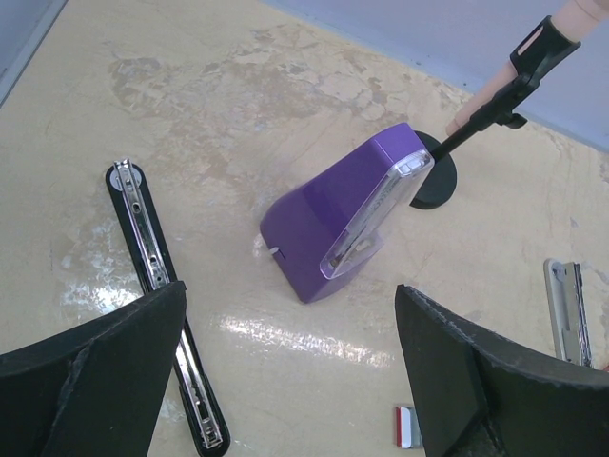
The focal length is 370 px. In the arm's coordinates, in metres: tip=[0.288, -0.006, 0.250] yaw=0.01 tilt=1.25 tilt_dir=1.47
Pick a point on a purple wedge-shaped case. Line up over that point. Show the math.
Purple wedge-shaped case: at (320, 228)
Where the gripper would land: (223, 345)
Error right in the picture ≈ 0.062 m
Error up in the picture ≈ 0.087 m
Picture right, in the arm's axes = (cos(yaw), sin(yaw)) = (cos(0.01), sin(0.01)) = (1.000, 0.010)
Picture up, in the arm's axes = (-sin(yaw), cos(yaw)) = (-0.010, 1.000)
Move = error right × picture right + error up × picture up = 0.062 × (1.000, 0.010) + 0.087 × (-0.010, 1.000) = (0.061, 0.088) m
New position = tip + move = (0.288, -0.006) + (0.061, 0.088) = (0.349, 0.082) m
Distance to move = √(0.061² + 0.088²) = 0.107 m
Lined up to begin with (within 0.02 m)? 0.107 ≥ 0.02, so no
